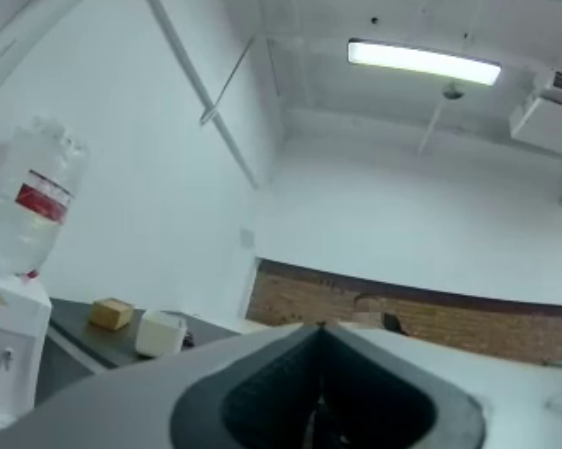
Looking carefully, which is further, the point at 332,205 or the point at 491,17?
the point at 332,205

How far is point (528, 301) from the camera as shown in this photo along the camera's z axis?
1.997m

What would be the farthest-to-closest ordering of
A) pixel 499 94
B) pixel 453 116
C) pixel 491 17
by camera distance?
1. pixel 453 116
2. pixel 499 94
3. pixel 491 17

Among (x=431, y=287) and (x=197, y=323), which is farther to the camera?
(x=431, y=287)

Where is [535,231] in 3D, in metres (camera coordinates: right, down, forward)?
(2.964, 0.146, 2.173)

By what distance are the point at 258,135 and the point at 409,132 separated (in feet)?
5.579

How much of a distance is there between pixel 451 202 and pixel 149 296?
9.854ft

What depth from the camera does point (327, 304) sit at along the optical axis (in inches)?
103.45

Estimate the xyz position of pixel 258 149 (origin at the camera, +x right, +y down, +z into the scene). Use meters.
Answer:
(-0.237, -0.761, 2.567)

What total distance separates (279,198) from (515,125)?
255.7 cm

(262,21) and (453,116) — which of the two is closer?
(262,21)

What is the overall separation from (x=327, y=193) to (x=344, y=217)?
348 mm

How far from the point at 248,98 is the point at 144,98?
110.8 cm

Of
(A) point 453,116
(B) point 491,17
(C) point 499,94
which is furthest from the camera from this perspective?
(A) point 453,116

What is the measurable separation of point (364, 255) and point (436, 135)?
161.4 cm

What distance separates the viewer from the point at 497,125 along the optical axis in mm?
2162

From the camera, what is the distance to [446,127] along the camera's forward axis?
7.837 feet

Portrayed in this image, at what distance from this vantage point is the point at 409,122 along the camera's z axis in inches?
97.29

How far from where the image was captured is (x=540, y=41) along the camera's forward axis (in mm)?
1229

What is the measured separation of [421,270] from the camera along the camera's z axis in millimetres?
2395

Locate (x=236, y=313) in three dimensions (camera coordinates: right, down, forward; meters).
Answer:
(-0.460, 0.900, 2.591)

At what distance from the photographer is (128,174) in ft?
4.088

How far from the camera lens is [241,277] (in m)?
2.692
